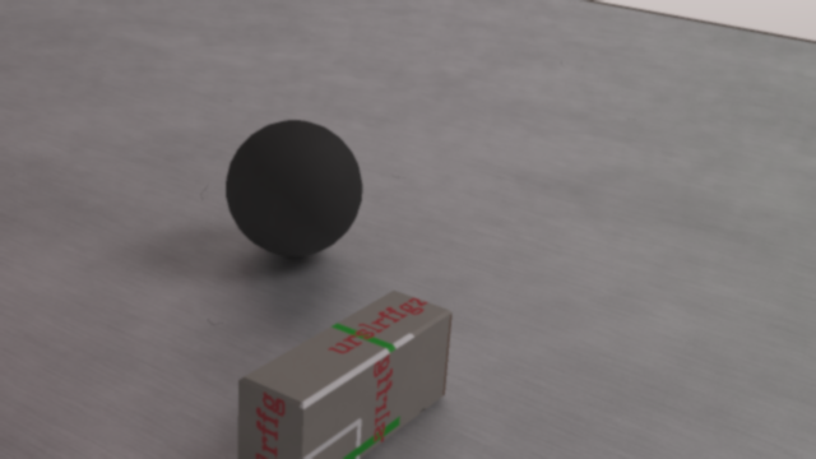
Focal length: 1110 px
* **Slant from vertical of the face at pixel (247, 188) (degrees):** 14
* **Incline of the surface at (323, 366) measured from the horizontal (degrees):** 0
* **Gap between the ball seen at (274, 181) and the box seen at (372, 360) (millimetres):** 60
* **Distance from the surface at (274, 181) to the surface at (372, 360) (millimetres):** 98
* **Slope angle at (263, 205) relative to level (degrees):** 87
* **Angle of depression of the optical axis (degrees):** 23
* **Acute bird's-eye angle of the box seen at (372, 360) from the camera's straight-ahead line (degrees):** 32
